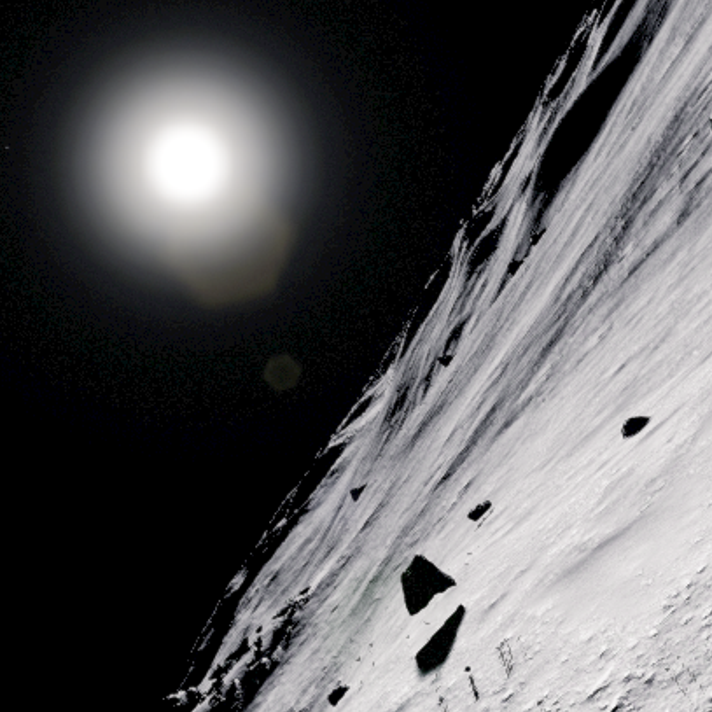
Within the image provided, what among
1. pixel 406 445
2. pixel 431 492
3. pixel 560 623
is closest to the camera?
pixel 560 623

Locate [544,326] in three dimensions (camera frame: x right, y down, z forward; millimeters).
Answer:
(7770, -1044, 24458)

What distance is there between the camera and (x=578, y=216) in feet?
113

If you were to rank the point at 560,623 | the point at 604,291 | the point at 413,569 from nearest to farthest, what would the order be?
the point at 560,623, the point at 413,569, the point at 604,291

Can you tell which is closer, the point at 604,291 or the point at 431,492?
the point at 604,291

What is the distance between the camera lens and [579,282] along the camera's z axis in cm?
2307

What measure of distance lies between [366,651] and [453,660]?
453 inches

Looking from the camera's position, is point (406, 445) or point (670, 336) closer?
point (670, 336)

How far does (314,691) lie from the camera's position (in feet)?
68.4

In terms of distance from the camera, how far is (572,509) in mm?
5735

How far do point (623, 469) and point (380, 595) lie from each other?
17.4 metres

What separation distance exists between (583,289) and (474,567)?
16336 millimetres

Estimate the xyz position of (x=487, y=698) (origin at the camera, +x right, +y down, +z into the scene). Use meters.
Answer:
(0.86, 2.25, 3.48)

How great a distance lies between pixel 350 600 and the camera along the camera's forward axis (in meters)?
27.1

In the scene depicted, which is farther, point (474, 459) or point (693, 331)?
point (474, 459)

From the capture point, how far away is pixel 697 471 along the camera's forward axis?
401 cm

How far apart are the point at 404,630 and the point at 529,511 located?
270 cm

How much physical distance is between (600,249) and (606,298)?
6111mm

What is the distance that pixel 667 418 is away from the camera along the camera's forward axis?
18.6 ft

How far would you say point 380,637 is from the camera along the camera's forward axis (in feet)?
41.8

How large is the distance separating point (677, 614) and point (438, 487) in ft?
73.5

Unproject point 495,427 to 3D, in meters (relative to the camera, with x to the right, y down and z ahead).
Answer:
(5.03, 2.73, 20.70)

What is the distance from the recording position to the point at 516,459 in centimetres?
1387
